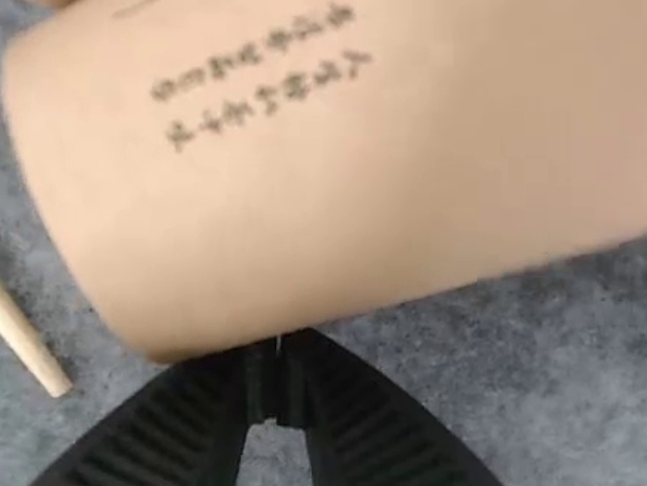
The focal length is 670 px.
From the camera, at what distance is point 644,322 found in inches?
5.74

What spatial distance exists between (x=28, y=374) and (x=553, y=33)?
0.110m

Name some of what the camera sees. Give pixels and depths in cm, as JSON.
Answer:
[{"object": "printed paper cup", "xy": [401, 127], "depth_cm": 7.8}]

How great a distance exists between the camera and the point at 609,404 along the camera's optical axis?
5.84 inches

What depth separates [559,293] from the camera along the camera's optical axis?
0.142m

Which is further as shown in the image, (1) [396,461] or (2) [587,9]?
(1) [396,461]

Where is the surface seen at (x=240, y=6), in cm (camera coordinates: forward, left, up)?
(7.9, 1.0, 2.8)

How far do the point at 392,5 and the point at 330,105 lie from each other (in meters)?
0.013

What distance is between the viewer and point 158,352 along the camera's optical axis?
0.337ft

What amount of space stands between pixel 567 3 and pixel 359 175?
0.029 metres

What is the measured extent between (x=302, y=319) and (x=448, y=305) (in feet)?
0.166

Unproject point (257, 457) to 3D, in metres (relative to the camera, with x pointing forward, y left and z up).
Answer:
(0.136, 0.013, -0.043)

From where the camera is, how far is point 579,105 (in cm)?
7.5

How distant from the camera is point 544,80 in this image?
0.074 m

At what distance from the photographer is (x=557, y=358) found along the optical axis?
145mm

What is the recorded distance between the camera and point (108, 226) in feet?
0.288
